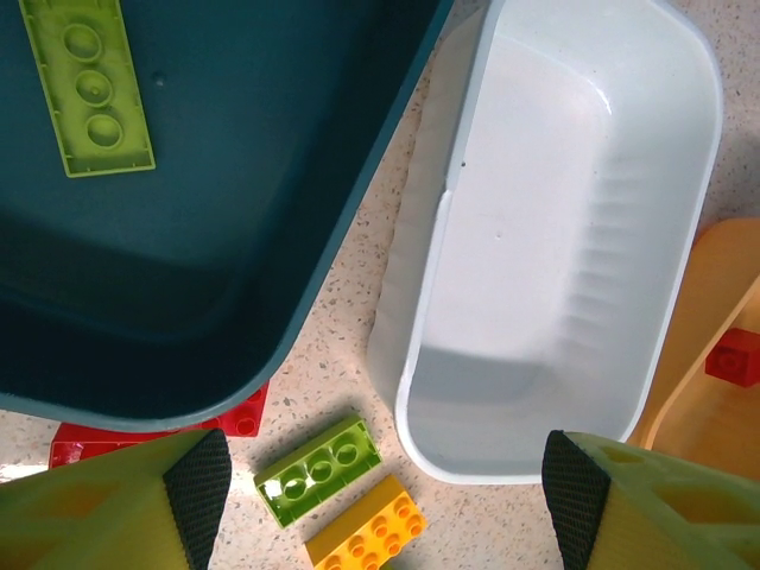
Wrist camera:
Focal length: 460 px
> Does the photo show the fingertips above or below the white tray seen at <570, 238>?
In the photo, the fingertips are below the white tray seen at <570, 238>.
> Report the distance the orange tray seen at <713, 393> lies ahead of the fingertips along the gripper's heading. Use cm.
About 24.8 centimetres, forward only.
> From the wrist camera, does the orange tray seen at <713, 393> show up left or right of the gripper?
Easy: right.
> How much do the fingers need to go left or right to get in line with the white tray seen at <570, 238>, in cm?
Approximately 12.0 centimetres right.
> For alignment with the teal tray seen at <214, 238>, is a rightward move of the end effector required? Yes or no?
No
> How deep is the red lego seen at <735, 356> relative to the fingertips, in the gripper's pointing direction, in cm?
Still 23.7 centimetres.
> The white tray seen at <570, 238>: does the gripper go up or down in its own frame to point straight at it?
Move down.
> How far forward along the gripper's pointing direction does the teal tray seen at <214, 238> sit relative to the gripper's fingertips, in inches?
5.1 inches or so.
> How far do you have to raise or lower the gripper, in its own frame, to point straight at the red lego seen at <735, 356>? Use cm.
The gripper should go 14.5 centimetres down.
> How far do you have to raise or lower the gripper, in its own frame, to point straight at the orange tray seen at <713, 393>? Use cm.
Shift 19.2 centimetres down.
